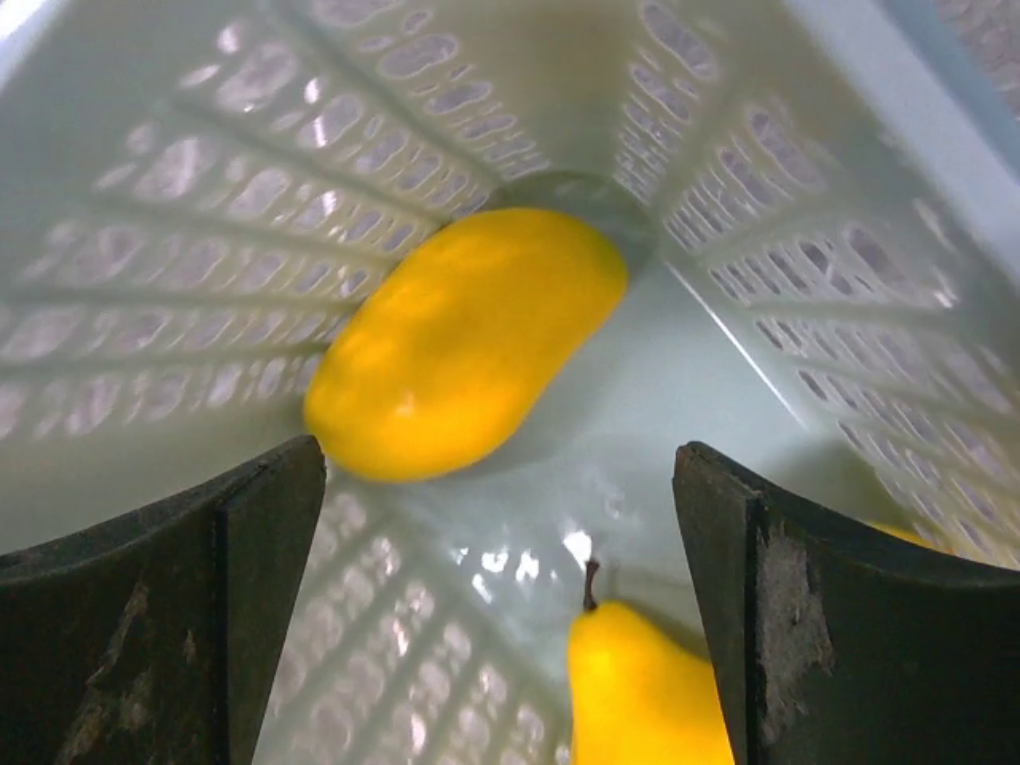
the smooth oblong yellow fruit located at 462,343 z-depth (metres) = 0.193
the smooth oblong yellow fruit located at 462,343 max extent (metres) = 0.111
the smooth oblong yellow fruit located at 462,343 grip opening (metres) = 0.062
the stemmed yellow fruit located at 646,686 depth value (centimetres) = 20.9
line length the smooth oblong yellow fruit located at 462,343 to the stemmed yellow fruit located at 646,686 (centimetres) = 13.0
